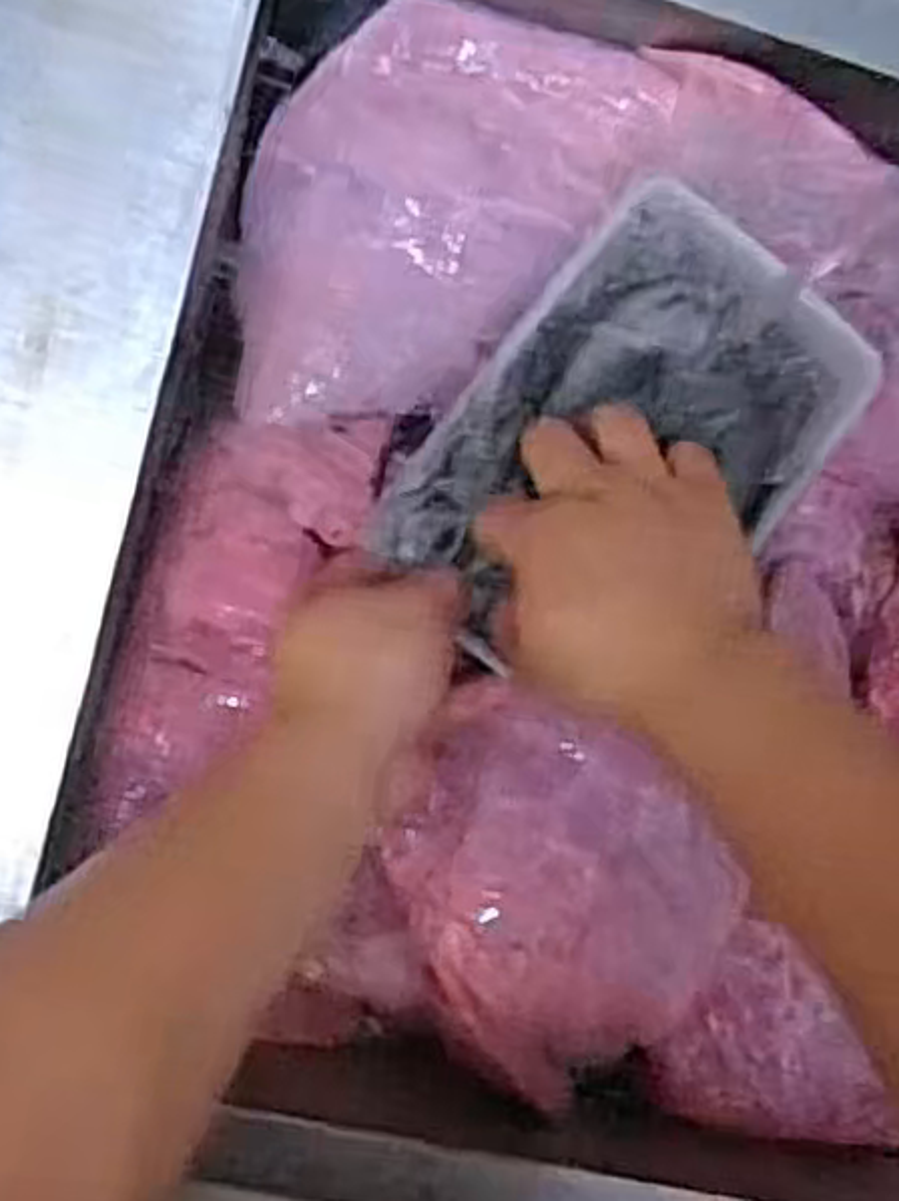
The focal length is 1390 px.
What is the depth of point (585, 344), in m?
0.556
